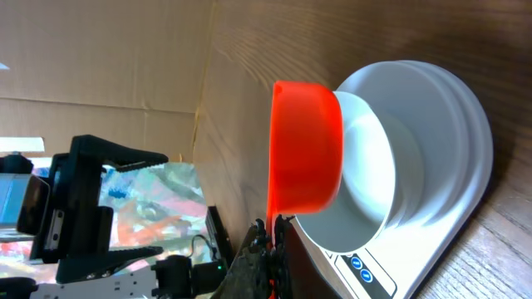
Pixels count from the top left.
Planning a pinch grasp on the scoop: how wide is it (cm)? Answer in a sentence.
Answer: The scoop is approximately 2.9 cm in width.
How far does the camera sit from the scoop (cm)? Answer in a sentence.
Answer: From the lens, the scoop is about 10.7 cm away.
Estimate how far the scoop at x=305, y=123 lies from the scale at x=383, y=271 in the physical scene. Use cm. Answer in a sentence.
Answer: The scale at x=383, y=271 and the scoop at x=305, y=123 are 18.8 cm apart.
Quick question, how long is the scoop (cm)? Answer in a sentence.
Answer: The actual length of the scoop is close to 5.6 cm.
